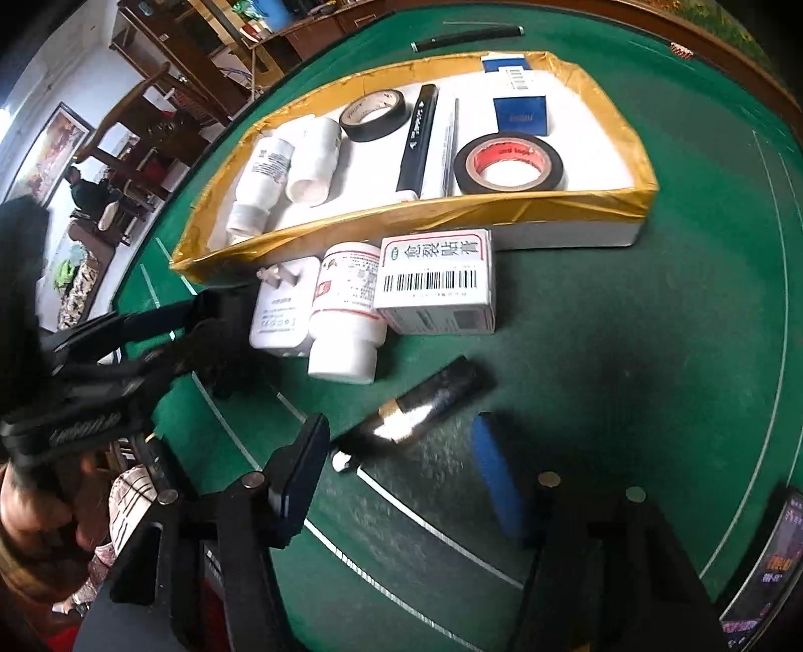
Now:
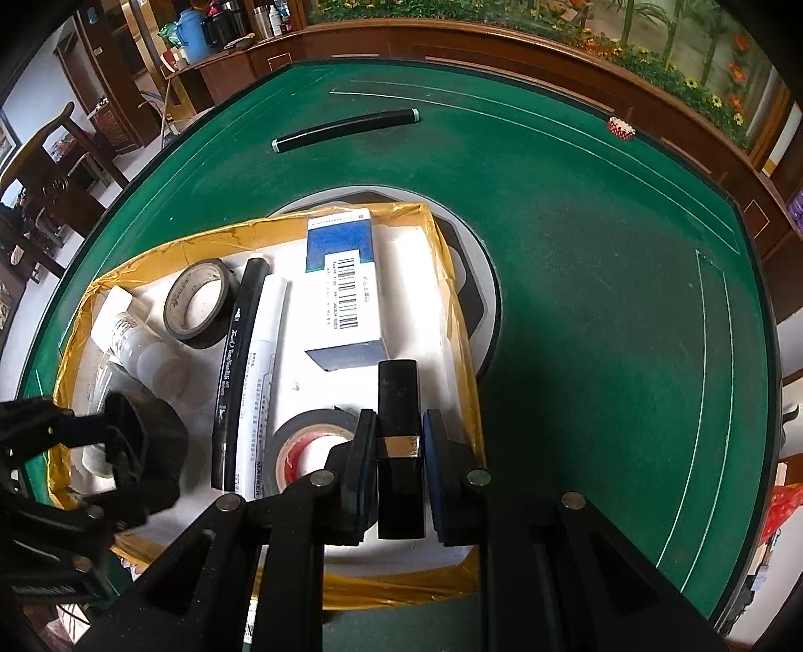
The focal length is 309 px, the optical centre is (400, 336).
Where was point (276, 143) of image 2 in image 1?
[415, 45]
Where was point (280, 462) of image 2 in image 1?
[470, 159]
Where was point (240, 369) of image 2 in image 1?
[429, 126]
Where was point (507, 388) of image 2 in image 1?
hidden
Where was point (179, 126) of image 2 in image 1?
hidden
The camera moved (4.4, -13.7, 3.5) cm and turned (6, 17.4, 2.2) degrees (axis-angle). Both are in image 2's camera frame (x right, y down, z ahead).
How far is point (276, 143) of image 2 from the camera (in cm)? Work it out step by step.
In image 1: (415, 45)
Lens distortion: too large to triangulate
Depth ≈ 23.6 cm
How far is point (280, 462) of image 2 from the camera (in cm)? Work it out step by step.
In image 1: (470, 159)
Lens distortion: too large to triangulate
Depth ≈ 12.4 cm
